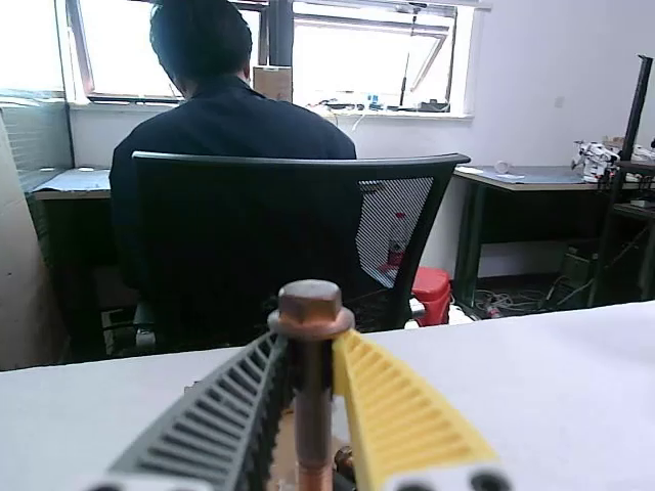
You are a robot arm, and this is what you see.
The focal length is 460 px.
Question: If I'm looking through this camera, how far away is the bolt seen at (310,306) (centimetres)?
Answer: about 11.9 centimetres

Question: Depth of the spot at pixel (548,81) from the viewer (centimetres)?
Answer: about 261.0 centimetres

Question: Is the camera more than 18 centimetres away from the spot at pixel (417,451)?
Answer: no

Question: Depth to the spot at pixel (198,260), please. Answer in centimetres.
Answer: about 70.1 centimetres

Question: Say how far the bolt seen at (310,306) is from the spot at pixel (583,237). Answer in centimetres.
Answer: about 285.0 centimetres

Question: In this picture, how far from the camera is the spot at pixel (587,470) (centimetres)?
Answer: about 34.4 centimetres

